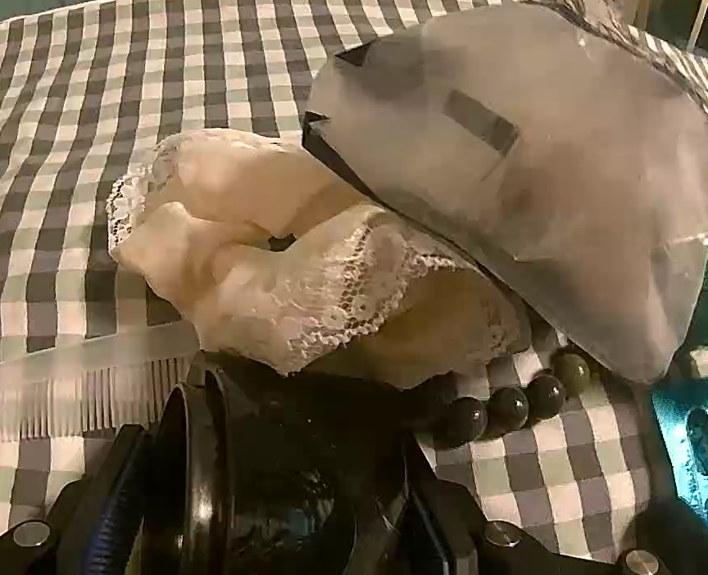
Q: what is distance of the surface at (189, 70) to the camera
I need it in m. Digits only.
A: 0.20
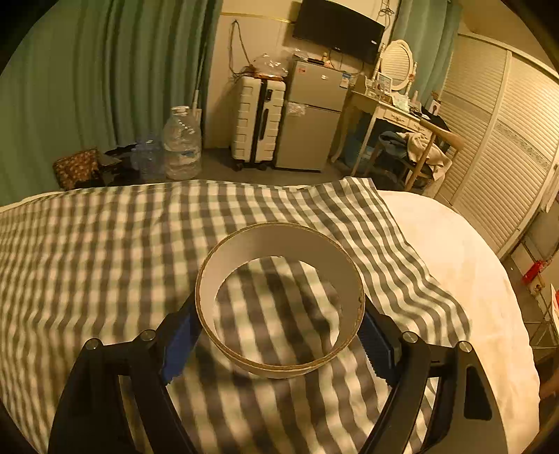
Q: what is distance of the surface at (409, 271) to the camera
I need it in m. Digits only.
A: 0.18
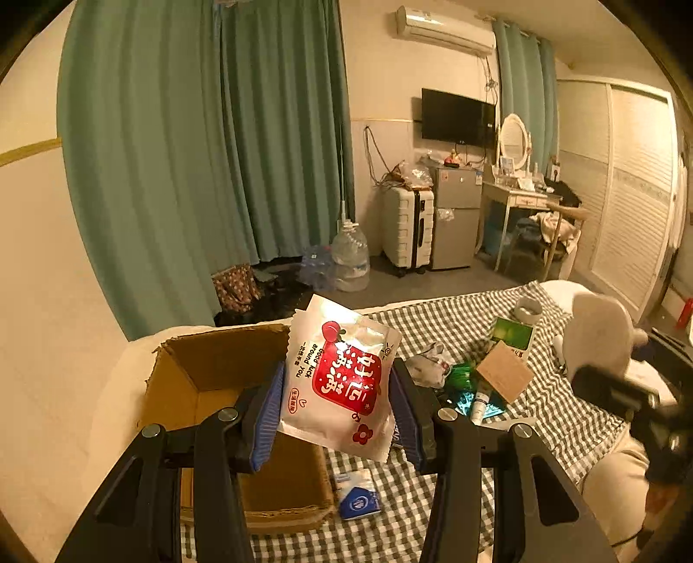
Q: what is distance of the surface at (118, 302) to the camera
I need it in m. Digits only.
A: 0.62
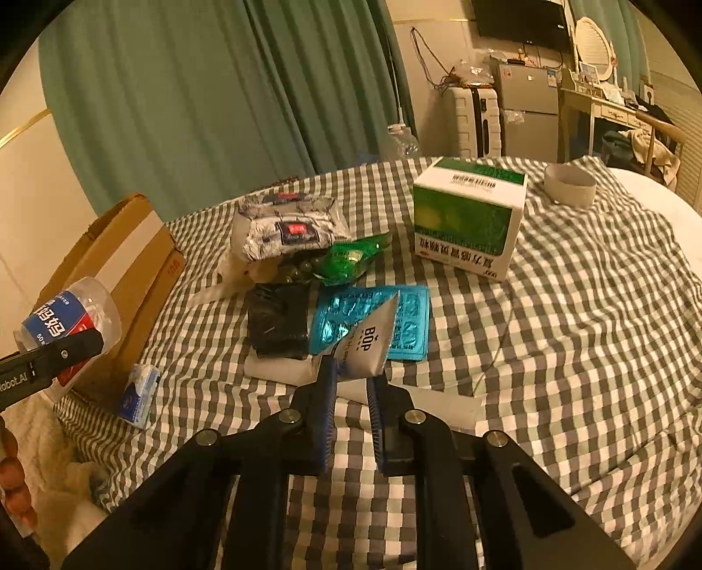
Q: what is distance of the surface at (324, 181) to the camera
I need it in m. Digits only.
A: 0.39
